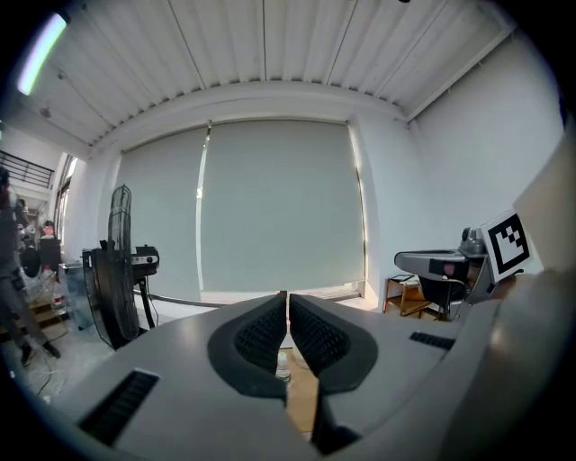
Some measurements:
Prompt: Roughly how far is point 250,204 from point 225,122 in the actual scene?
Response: 1229 mm.

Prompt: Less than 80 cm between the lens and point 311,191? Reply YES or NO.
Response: NO.

